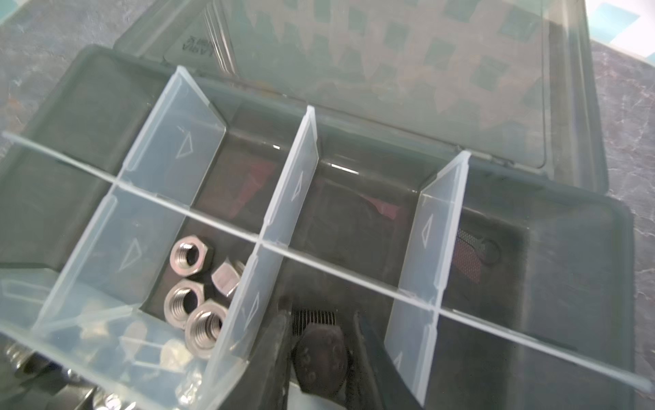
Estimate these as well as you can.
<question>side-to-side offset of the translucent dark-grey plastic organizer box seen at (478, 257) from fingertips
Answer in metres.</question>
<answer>Best guess: 0.098 m right.</answer>
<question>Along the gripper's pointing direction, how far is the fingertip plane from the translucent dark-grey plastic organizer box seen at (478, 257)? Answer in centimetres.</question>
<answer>Roughly 4.7 cm.</answer>
